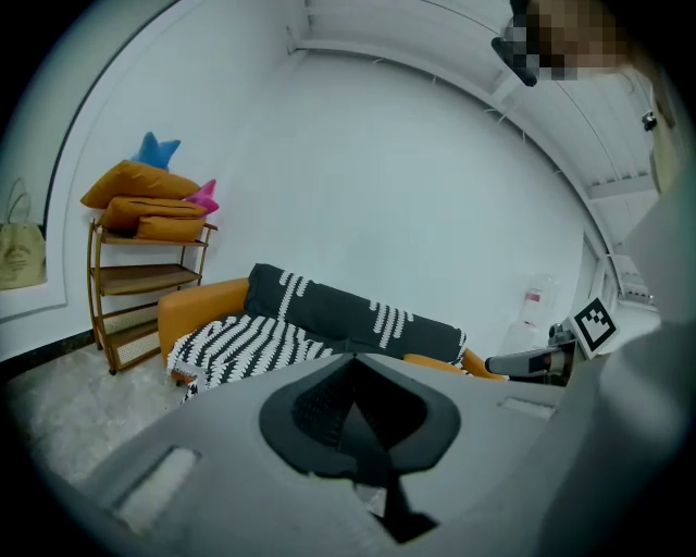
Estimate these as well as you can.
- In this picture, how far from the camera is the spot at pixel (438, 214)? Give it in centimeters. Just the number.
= 101
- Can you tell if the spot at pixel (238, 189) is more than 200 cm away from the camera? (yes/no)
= No.
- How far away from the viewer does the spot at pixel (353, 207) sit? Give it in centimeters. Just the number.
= 101
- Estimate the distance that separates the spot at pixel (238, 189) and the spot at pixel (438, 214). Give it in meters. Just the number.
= 1.43
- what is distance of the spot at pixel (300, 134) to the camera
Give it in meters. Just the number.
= 0.95
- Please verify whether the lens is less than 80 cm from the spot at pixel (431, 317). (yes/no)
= No.
